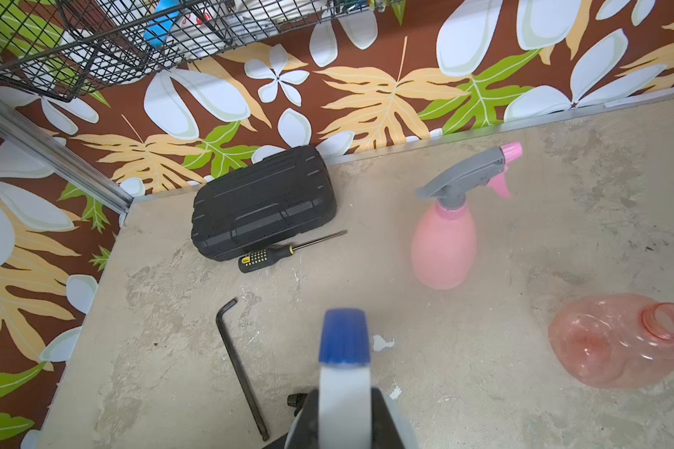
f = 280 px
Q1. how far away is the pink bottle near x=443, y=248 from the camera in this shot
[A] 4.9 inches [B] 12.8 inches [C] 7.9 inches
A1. B

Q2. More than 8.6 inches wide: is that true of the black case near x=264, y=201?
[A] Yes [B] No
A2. B

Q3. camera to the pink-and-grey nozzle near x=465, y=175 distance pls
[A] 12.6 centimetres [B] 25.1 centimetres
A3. B

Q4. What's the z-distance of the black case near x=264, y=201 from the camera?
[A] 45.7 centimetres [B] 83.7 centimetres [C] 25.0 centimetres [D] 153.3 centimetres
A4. A

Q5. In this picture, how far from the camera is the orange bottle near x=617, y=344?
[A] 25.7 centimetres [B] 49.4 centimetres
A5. A

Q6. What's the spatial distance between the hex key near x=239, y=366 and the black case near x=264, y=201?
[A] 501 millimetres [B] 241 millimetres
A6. B

